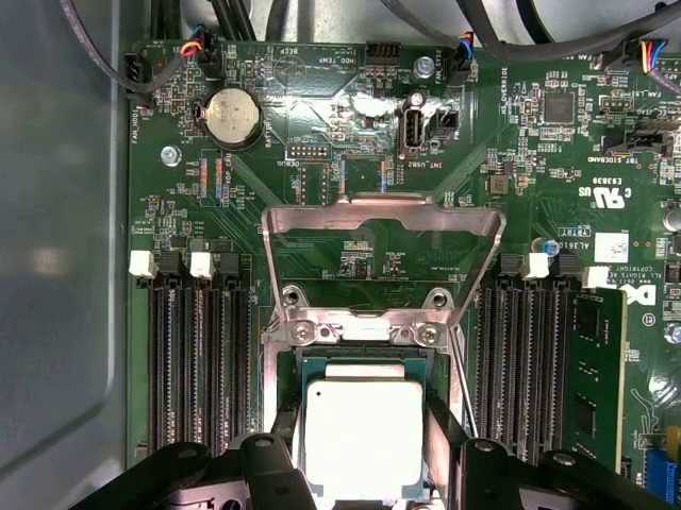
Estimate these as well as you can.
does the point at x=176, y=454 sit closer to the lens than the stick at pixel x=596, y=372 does yes
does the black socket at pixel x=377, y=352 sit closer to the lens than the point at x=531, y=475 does no
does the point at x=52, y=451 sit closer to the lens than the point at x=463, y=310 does yes
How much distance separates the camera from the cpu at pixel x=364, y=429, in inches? About 6 inches from the camera.
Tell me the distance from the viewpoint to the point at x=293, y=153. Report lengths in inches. I'd say 6 inches.
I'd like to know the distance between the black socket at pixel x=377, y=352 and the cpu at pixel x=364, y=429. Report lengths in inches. ~1 inch
